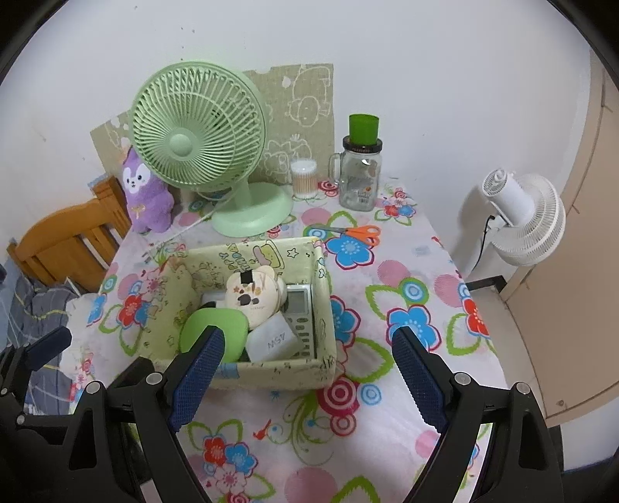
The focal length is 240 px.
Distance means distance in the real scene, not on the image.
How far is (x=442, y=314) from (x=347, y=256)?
176 millimetres

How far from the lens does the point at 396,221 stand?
1.423 ft

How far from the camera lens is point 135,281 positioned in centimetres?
37.9

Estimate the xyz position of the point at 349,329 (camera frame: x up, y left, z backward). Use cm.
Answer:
(-8.3, -5.4, -30.1)

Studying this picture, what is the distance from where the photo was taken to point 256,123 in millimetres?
257

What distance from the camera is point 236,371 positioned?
179 millimetres

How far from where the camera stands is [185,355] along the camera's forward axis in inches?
3.31

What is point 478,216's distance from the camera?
0.68m

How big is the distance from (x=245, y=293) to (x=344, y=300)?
0.14m

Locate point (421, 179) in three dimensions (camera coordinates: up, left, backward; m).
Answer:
(0.235, -0.313, -0.571)

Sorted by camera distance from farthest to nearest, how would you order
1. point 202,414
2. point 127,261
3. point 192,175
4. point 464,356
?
1. point 127,261
2. point 192,175
3. point 464,356
4. point 202,414

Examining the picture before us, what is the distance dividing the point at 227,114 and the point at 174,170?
0.12 meters

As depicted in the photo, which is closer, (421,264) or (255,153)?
(255,153)

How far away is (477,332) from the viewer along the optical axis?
0.27 meters

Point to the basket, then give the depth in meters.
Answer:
(247,370), 0.179 meters

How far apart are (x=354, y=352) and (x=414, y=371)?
204mm

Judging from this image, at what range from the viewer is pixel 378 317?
0.31m

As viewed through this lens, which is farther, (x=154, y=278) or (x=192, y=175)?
(x=154, y=278)
